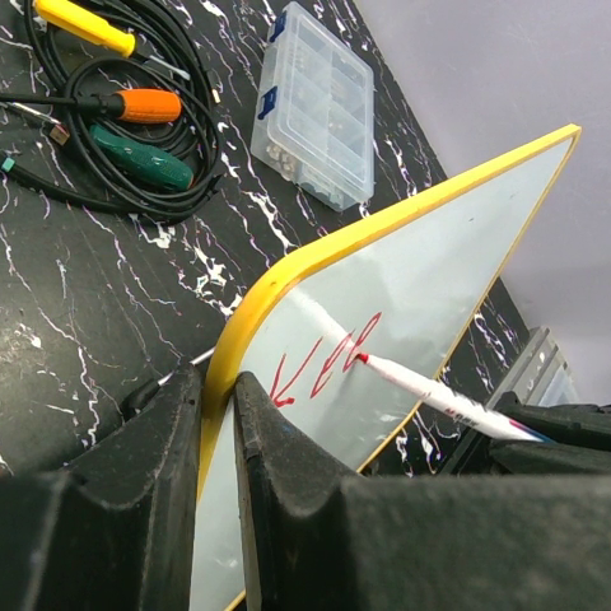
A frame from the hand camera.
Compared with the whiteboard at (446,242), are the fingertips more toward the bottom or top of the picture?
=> Bottom
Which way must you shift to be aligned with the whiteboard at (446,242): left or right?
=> Right
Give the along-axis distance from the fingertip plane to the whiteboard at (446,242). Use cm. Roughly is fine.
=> 9 cm
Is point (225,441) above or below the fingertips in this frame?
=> Below
